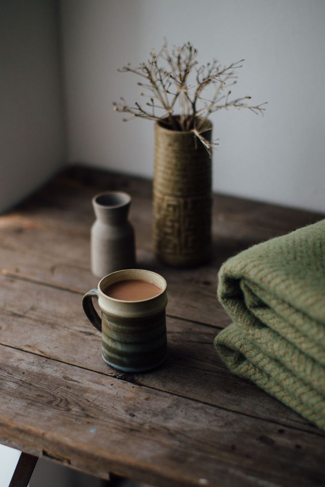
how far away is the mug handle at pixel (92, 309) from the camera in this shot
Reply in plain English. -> 93 centimeters from the camera.
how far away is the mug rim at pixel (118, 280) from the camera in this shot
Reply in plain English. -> 92 centimeters from the camera.
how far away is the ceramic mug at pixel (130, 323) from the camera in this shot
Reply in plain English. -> 86 centimeters from the camera.
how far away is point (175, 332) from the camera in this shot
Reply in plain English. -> 98 centimeters from the camera.
